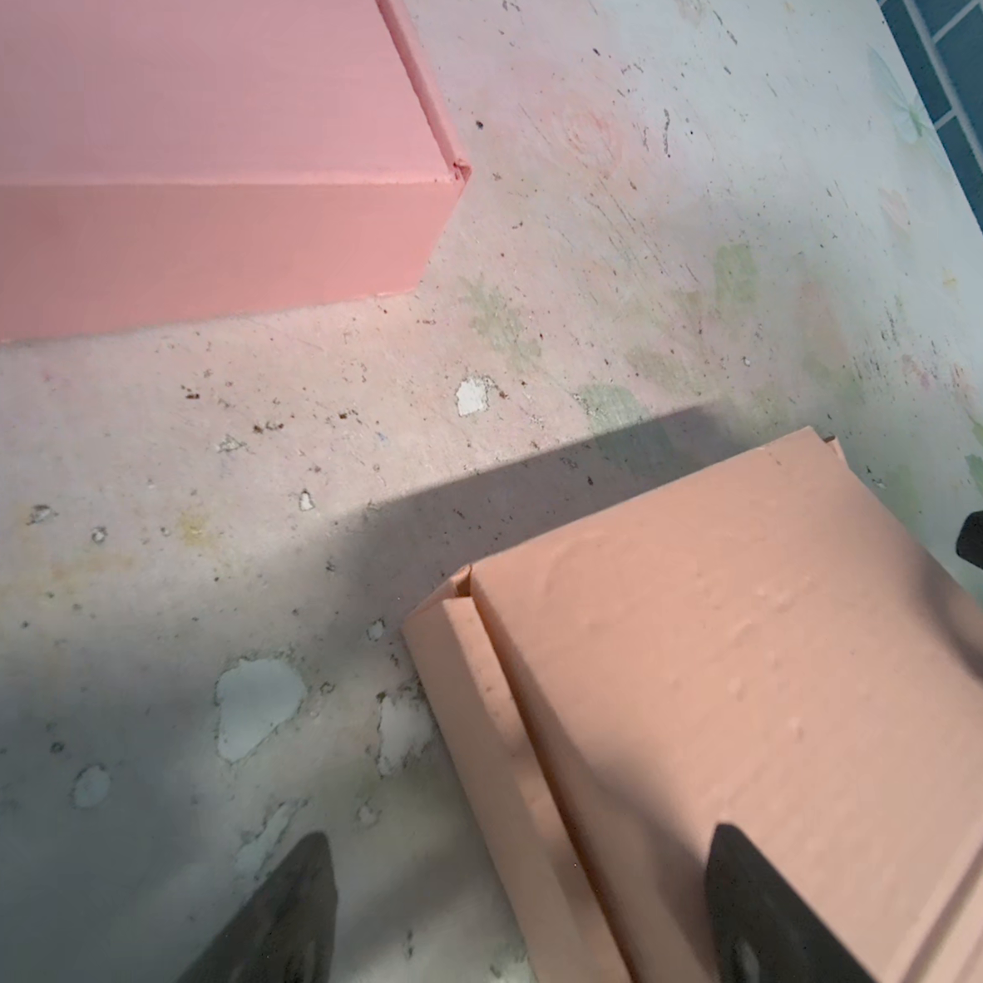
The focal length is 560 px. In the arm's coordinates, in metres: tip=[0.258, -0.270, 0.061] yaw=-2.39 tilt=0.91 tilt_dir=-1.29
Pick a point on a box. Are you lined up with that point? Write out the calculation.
Box: at (23, 160)
Spot straight below the gripper: (400, 816)
Error right in the picture ~ -0.087 m
Error up in the picture ~ 0.105 m
Picture right, in the arm's axes = (cos(yaw), sin(yaw)) = (cos(-2.39), sin(-2.39)) = (-0.731, -0.683)
Picture up, in the arm's axes = (-sin(yaw), cos(yaw)) = (0.683, -0.731)
Move = error right * picture right + error up * picture up = -0.087 * (-0.731, -0.683) + 0.105 * (0.683, -0.731) = (0.135, -0.017) m
Goal = tip + move = (0.258, -0.270) + (0.135, -0.017) = (0.393, -0.287) m
Distance to move = sqrt(0.135**2 + (-0.017)**2) = 0.136 m
Lined up (within 0.02 m)? 0.136 >= 0.02, so no
